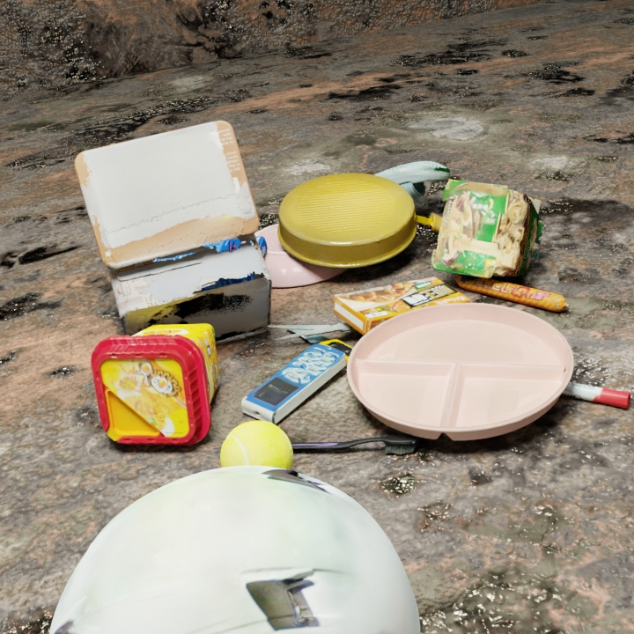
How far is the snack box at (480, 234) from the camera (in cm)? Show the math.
Endpoints: (439, 228), (541, 228)
True size ≈ 13.3 cm
Size in pixels = 541 - 439 = 102 px
Focal length ≈ 810 px
Depth = focal length · true size / size in pixels = 810 · 13.3 / 102 = 105.6 cm
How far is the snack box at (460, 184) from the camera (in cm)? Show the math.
Endpoints: (443, 190), (541, 200)
True size ≈ 14.7 cm
Size in pixels = √((541 - 443)² + (200 - 190)²) = 99 px
Depth = focal length · true size / size in pixels = 810 · 14.7 / 99 = 120.3 cm
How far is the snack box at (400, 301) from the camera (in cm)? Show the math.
Endpoints: (337, 316), (461, 292)
True size ≈ 15.2 cm
Size in pixels = √((461 - 337)² + (316 - 292)²) = 126 px
Depth = focal length · true size / size in pixels = 810 · 15.2 / 126 = 97.7 cm
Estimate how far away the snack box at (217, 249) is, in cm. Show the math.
Endpoints: (152, 264), (265, 238)
True size ≈ 15.9 cm
Size in pixels = √((265 - 152)² + (264 - 238)²) = 116 px
Depth = focal length · true size / size in pixels = 810 · 15.9 / 116 = 111.0 cm
